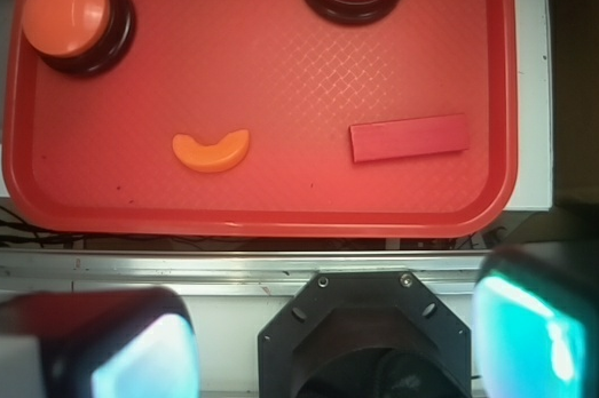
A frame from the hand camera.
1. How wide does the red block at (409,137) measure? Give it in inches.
1.1in
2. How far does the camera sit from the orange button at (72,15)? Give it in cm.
26.1cm
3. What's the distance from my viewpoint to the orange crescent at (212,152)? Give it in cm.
28.4cm
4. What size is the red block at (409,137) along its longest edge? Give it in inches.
3.5in
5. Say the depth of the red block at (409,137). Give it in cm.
28.6cm
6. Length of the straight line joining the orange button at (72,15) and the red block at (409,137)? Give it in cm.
26.5cm
